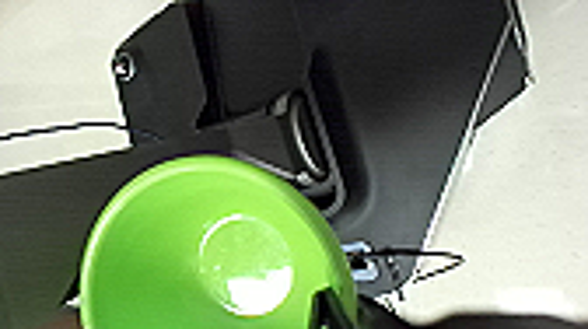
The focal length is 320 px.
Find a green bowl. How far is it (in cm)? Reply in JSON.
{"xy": [218, 253], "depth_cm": 18.0}
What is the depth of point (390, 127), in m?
0.385
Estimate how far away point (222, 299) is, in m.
0.178
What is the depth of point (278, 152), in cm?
36.0
